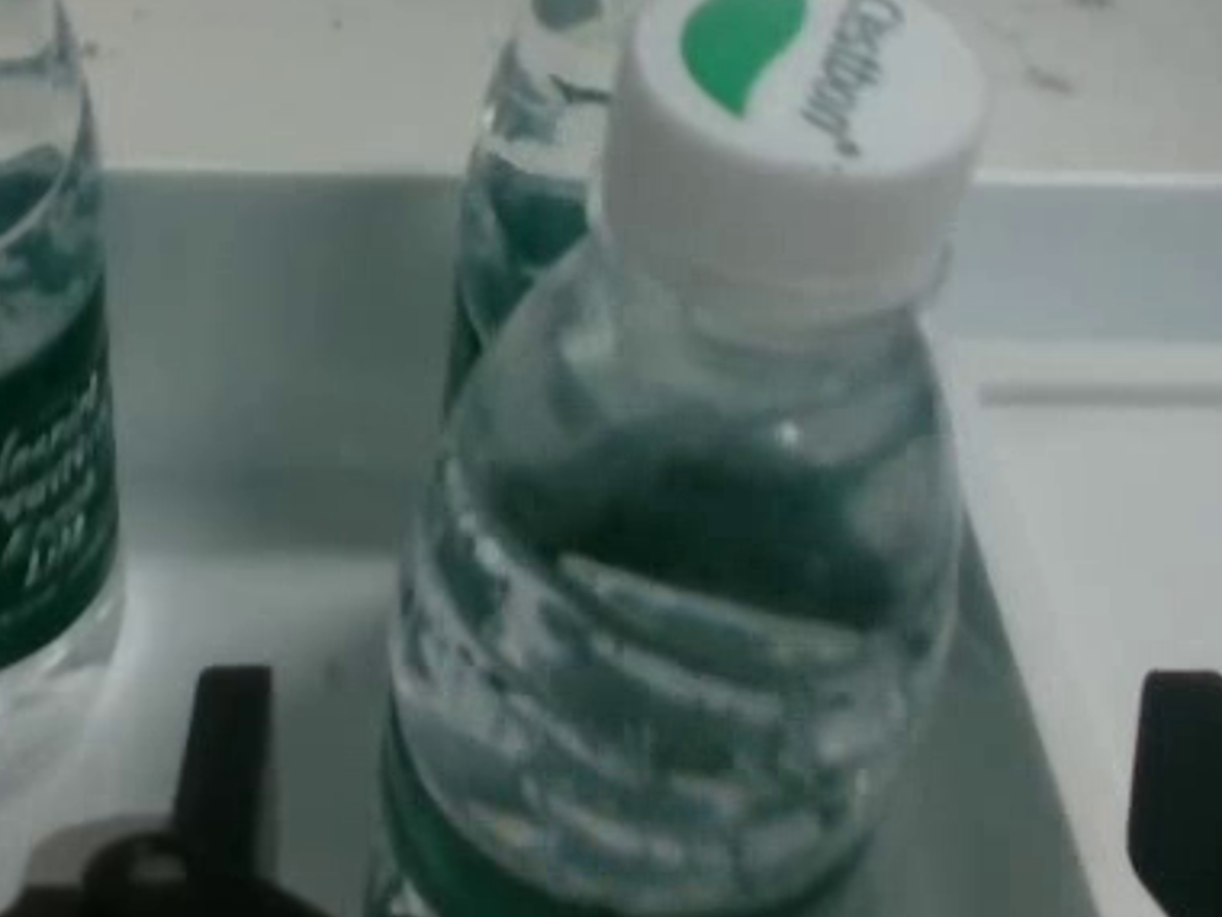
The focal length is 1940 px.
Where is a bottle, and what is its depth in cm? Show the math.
Position in the image: (683, 567)
Endpoints: (455, 412), (957, 572)
Span in the image = √((957 - 455)² + (572 - 412)²) = 527 px
Real span ≈ 5.5 cm
Distance from the camera = focal length × real span / span in the image = 1940 × 5.5 / 527 = 20.2 cm
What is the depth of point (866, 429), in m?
0.187
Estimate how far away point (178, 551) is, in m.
0.361
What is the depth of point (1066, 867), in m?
0.246
